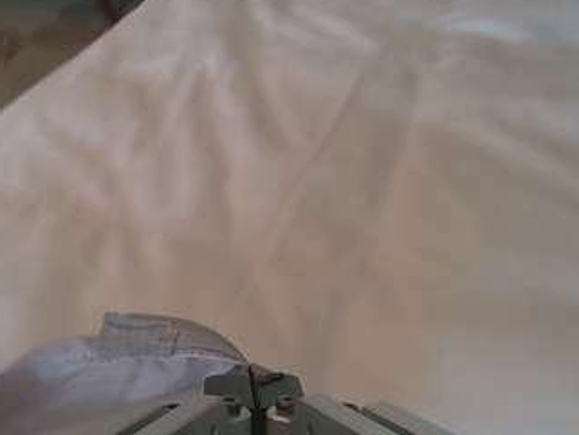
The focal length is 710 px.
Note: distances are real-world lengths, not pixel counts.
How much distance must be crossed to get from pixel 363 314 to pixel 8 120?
19.90 inches

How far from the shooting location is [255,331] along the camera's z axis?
0.54m

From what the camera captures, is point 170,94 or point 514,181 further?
point 170,94

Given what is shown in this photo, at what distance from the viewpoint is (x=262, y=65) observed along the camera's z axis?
984 millimetres

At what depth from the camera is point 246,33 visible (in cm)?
108.3

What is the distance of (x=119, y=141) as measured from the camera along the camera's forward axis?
2.586 ft

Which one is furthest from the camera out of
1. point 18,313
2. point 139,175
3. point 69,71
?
point 69,71

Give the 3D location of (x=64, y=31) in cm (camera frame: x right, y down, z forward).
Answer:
(-93.4, -77.1, 284.6)

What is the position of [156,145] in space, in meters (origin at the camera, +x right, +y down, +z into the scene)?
(-0.150, -0.081, 0.783)

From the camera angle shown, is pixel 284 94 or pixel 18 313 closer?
pixel 18 313

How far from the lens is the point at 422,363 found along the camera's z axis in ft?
1.73

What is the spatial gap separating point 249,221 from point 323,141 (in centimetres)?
17.8

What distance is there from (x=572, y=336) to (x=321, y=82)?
1.624 feet

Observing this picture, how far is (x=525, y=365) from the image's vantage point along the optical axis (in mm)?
527

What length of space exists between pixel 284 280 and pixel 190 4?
72.9 centimetres

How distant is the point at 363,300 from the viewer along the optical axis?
1.913 ft

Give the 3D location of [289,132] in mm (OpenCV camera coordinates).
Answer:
(-2, -97, 812)

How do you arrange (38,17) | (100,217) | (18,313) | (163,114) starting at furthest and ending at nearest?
(38,17) > (163,114) > (100,217) > (18,313)

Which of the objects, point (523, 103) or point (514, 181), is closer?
point (514, 181)

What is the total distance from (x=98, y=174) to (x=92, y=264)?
15.5cm

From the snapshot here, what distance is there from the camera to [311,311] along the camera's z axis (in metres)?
0.57

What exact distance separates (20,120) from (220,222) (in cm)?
32.9

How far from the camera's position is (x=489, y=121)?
2.797 feet
